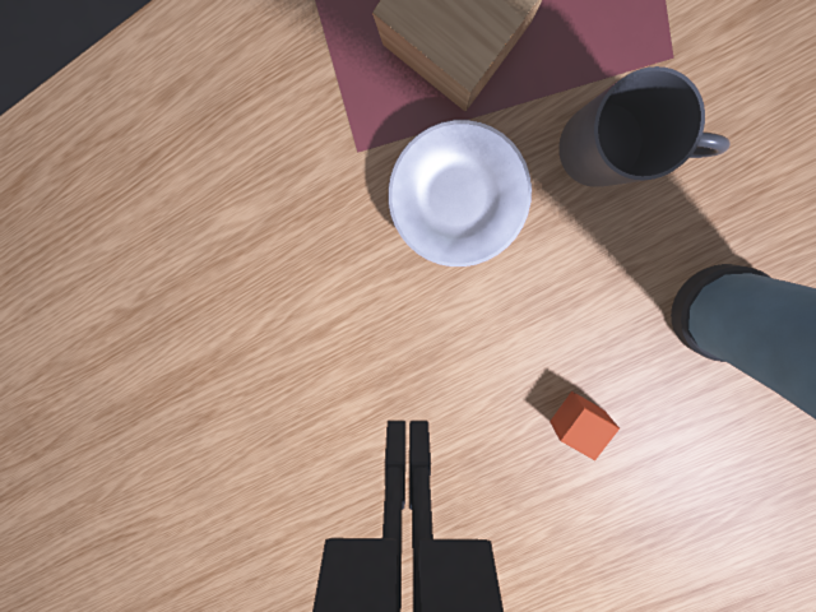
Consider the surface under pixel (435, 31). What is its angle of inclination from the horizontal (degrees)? 0
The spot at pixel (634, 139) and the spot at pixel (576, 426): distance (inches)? 10
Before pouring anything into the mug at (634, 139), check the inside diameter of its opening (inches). 3
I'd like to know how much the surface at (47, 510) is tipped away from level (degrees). 0
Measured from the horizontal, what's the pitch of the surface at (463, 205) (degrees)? 0
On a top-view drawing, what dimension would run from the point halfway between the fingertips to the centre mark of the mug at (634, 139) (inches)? 8
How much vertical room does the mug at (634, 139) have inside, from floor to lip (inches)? 3
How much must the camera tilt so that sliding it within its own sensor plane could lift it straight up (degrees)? 77
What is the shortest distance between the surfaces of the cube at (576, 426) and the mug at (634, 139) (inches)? 8
